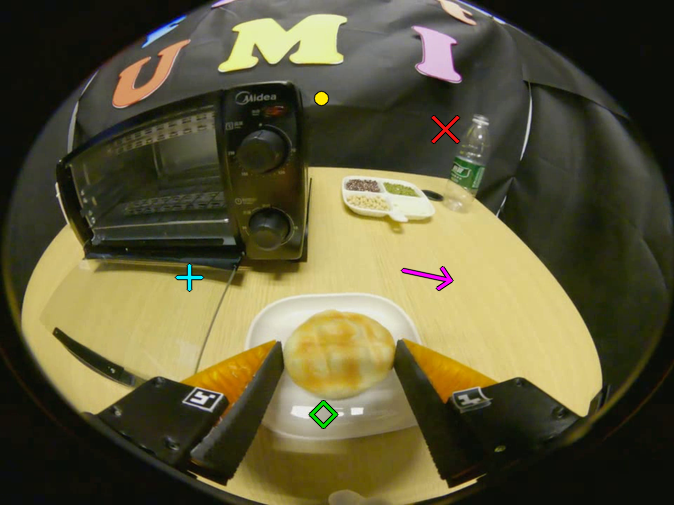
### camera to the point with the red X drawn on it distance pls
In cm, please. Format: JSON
{"value_cm": 54.8}

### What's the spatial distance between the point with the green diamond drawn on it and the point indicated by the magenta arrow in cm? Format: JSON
{"value_cm": 23.7}

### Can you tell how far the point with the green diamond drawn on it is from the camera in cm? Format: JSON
{"value_cm": 13.2}

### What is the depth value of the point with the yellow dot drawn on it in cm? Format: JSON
{"value_cm": 46.1}

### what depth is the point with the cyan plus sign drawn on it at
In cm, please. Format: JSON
{"value_cm": 23.7}

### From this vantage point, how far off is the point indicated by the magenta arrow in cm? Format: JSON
{"value_cm": 27.2}

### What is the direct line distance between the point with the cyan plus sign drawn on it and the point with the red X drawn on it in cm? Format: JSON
{"value_cm": 77.6}

